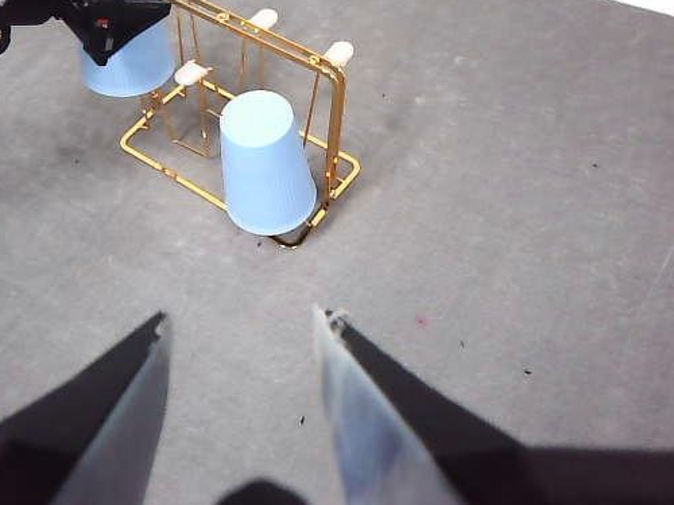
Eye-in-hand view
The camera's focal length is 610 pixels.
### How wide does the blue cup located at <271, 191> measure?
approximately 0.068m

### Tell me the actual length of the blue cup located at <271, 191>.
approximately 0.119m

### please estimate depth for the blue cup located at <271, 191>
approximately 0.464m

